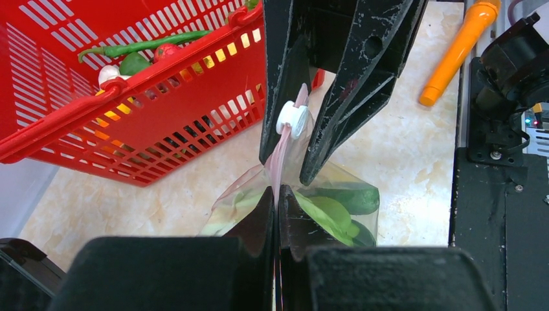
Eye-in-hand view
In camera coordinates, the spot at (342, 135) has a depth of 17.0cm.
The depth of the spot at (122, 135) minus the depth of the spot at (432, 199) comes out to -5.8cm.
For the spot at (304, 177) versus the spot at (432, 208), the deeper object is the spot at (432, 208).
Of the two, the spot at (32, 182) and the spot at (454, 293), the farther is the spot at (32, 182).
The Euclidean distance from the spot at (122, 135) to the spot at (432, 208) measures 43.8cm.
